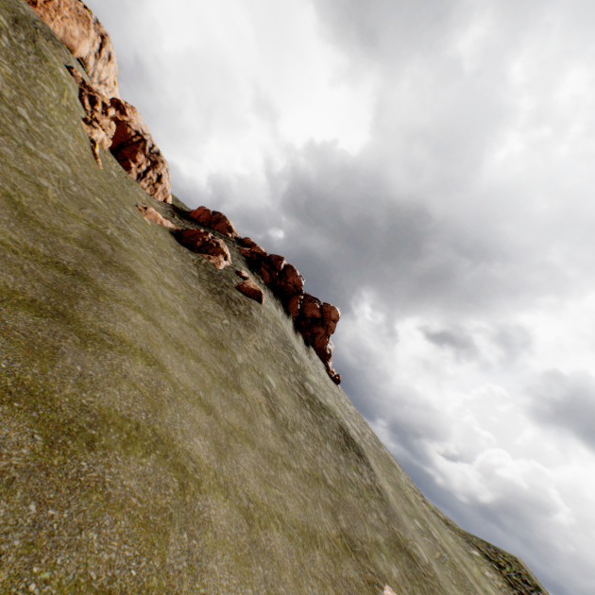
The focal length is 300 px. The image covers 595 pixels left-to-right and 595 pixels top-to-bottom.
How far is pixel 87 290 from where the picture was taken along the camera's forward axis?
1007cm

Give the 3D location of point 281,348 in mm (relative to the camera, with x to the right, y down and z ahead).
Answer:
(-1438, 4524, 27065)

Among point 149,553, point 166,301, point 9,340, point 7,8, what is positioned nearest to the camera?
point 149,553

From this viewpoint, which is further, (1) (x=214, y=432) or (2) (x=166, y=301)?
(2) (x=166, y=301)

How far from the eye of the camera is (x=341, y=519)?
596 inches

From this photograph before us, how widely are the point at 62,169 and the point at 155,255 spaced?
22.4ft

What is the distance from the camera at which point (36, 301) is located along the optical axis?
7831 mm

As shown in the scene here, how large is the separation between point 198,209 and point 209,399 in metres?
40.9

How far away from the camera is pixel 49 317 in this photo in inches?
302

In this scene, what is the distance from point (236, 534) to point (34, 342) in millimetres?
6813

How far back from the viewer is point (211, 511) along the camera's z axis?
7.44m

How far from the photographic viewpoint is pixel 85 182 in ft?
64.7

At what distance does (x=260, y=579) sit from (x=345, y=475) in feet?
43.4

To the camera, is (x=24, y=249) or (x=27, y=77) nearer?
(x=24, y=249)

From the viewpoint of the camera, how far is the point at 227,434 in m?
11.3

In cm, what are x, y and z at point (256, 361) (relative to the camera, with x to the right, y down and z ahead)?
(-289, 443, 2100)

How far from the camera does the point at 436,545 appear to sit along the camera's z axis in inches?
963

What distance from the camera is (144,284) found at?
1451 cm

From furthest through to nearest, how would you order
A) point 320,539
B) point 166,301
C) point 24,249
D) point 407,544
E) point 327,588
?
point 407,544
point 166,301
point 320,539
point 327,588
point 24,249

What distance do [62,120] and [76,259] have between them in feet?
59.1

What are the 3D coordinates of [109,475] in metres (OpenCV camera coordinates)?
(-3.53, 3.33, 5.66)

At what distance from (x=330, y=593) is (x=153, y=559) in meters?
8.35

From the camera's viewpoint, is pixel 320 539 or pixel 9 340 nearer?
pixel 9 340
